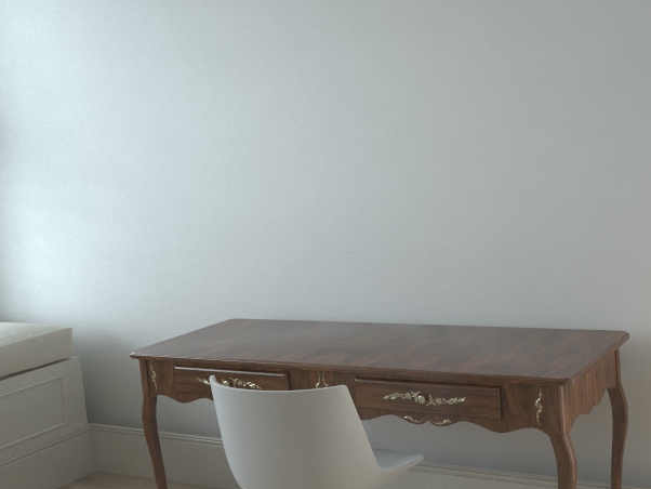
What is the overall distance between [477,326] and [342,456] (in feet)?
2.87

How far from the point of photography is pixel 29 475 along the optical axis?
12.2ft

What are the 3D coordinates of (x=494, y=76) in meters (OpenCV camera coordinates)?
(0.52, -0.51, 2.93)

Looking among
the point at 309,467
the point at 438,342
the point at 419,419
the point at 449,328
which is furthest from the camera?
the point at 449,328

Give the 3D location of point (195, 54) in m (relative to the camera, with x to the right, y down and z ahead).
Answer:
(-0.48, -0.70, 3.53)

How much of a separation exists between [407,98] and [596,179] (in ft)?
2.19

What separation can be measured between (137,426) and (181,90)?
1395 millimetres

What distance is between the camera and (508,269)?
2.99 meters

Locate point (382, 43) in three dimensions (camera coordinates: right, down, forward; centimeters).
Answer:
(19, -65, 312)

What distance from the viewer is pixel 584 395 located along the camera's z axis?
246cm

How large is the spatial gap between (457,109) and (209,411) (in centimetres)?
156

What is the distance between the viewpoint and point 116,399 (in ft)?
13.1

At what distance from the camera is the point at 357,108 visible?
3.20 m

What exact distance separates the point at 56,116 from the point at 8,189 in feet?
1.50

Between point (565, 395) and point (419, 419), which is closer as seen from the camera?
point (565, 395)

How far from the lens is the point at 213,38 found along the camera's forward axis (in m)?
3.48

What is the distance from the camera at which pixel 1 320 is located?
4.32 m

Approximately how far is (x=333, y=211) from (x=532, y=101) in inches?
31.5

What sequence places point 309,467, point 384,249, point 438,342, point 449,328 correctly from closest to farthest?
1. point 309,467
2. point 438,342
3. point 449,328
4. point 384,249

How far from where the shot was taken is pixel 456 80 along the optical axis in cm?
300

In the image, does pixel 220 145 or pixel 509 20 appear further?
pixel 220 145

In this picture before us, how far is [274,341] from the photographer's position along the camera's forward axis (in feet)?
9.89

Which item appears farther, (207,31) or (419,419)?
(207,31)
